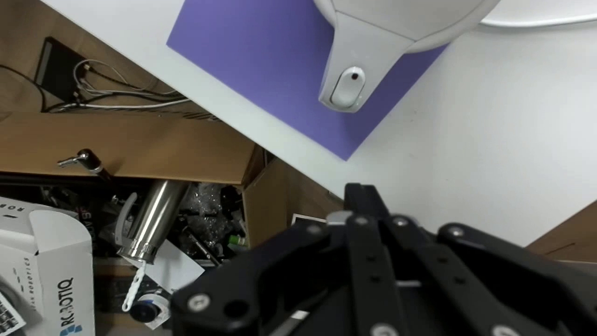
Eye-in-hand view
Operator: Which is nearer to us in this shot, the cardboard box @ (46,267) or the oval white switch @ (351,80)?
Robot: oval white switch
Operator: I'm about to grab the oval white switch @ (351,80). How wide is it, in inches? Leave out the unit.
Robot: 0.6
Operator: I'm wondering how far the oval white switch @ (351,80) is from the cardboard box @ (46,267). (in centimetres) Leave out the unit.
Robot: 87.8
